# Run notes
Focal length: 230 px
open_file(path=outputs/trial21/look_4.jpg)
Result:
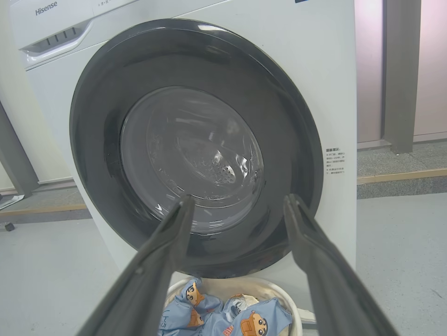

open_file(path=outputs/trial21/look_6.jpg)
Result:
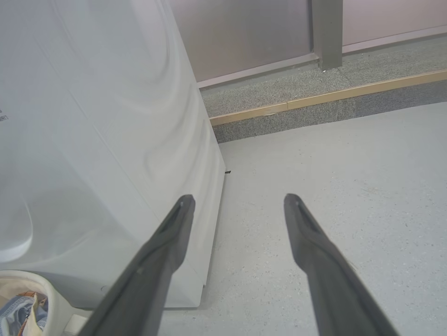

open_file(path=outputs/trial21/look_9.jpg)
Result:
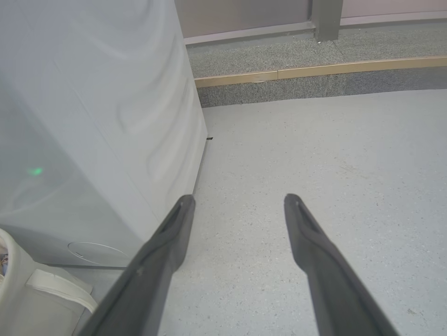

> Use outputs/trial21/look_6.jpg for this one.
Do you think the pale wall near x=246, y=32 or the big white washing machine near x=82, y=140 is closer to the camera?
big white washing machine
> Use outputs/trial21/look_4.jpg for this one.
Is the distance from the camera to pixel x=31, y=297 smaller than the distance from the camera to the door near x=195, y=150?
No
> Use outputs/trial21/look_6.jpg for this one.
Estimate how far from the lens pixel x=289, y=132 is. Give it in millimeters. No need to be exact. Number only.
874
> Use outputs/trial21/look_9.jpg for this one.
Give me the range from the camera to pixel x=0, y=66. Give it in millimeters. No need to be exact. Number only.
176
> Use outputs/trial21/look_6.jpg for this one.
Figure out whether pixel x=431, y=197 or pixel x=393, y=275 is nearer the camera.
pixel x=393, y=275
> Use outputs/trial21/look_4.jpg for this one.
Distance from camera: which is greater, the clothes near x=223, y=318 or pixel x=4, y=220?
pixel x=4, y=220
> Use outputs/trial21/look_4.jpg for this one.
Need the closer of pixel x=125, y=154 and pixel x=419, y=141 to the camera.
pixel x=125, y=154
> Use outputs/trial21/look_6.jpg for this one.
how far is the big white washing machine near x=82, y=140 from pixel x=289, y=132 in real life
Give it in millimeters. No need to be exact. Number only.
753
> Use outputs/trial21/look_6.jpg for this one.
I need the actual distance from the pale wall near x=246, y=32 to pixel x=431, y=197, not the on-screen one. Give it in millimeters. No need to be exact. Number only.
962
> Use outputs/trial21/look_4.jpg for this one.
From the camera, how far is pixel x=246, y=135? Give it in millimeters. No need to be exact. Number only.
418
